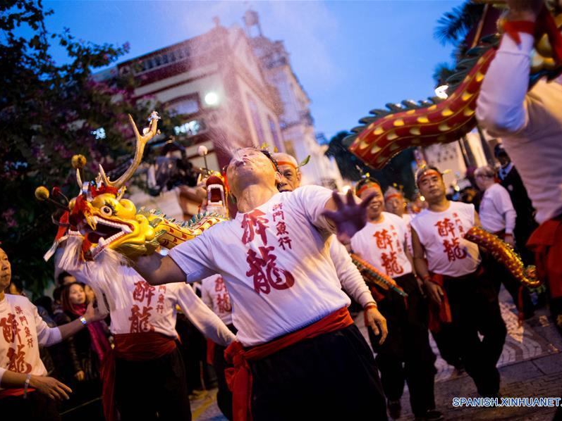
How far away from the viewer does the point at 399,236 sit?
547 cm

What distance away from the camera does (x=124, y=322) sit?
4.38 metres

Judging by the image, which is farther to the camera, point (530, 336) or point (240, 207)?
point (530, 336)

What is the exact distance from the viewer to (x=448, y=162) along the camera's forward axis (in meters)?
30.3

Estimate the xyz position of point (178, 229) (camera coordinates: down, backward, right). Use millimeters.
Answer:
(133, -3470, -702)

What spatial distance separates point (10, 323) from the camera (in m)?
3.94

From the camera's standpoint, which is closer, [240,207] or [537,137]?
[537,137]

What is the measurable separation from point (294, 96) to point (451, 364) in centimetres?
3853

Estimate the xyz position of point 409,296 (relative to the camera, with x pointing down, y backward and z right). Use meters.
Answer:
(0.88, -5.17, 1.31)

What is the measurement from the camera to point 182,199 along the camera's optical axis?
7150 mm

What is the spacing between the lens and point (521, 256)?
7540 mm

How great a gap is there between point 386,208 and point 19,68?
606cm

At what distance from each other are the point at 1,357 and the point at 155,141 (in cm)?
869

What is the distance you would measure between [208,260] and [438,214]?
316 cm

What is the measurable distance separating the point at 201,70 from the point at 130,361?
679 inches

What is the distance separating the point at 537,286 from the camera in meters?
3.89

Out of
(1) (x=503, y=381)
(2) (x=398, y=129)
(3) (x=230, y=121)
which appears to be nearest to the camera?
(2) (x=398, y=129)

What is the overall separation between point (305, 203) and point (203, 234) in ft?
2.00

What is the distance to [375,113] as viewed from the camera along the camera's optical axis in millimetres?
2507

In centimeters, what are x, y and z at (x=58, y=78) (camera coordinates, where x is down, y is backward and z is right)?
(-216, -825, -364)

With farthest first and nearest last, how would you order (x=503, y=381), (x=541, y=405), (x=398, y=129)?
(x=503, y=381) > (x=541, y=405) > (x=398, y=129)

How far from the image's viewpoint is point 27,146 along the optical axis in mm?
7713

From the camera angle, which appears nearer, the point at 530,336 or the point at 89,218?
the point at 89,218
